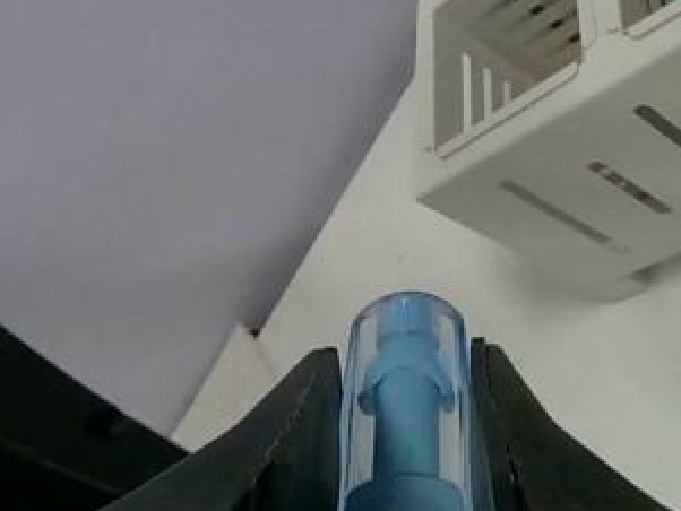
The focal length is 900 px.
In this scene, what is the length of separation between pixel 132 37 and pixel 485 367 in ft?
1.60

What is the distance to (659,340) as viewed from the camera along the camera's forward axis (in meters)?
0.38

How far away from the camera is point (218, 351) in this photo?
0.70 meters

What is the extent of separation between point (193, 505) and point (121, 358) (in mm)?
608

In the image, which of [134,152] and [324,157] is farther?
[324,157]

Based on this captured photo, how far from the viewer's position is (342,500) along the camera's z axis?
12.8 cm

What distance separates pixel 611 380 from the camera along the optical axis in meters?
0.40

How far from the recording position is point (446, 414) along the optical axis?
13.9 cm

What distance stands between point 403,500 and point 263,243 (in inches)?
21.80

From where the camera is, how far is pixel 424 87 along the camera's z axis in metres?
0.36

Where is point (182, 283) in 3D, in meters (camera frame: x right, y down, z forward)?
(-0.113, 0.020, 0.663)

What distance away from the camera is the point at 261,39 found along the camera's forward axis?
1.957ft

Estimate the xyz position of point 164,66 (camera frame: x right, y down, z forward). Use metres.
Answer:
(-0.111, -0.120, 0.585)

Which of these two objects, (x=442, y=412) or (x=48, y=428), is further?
(x=48, y=428)

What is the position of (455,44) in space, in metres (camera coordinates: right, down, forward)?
(0.049, -0.090, 0.376)

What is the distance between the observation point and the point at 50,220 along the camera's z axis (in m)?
0.61

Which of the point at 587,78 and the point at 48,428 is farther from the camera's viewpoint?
the point at 587,78

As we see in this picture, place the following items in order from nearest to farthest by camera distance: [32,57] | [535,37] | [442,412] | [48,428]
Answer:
[442,412]
[48,428]
[535,37]
[32,57]

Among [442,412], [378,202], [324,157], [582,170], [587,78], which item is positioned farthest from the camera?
[324,157]

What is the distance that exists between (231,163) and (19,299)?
0.17 m

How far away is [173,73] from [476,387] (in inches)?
19.68

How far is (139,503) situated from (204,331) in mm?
606

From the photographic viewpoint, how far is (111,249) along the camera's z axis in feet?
2.08
